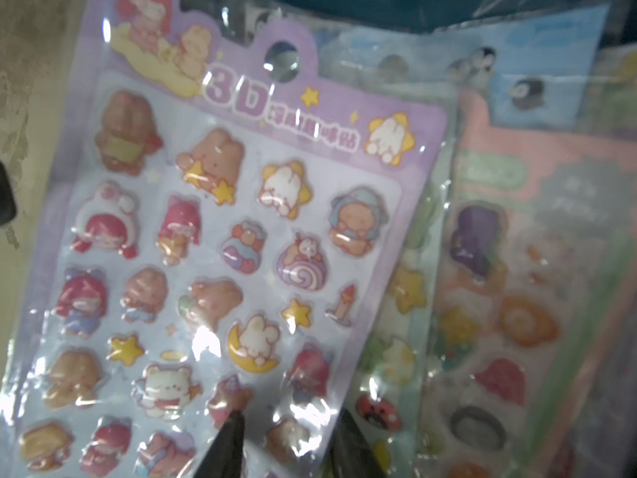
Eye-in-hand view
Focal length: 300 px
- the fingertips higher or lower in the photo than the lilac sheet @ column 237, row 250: lower
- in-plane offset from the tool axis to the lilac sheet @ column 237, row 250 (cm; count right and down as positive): (-1.7, -4.8)
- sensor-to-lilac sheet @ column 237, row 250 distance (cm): 9.5
